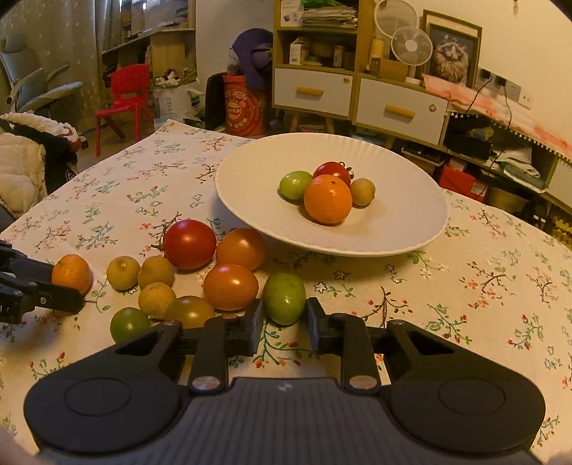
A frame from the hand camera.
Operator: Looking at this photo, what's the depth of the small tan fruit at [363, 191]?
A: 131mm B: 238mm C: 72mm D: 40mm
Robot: B
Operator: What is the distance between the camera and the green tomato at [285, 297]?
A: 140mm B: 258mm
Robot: A
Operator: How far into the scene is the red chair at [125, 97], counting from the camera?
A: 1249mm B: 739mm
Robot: A
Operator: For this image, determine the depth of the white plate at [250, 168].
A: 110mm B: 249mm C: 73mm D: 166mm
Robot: B
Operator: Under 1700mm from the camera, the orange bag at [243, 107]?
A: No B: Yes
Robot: B
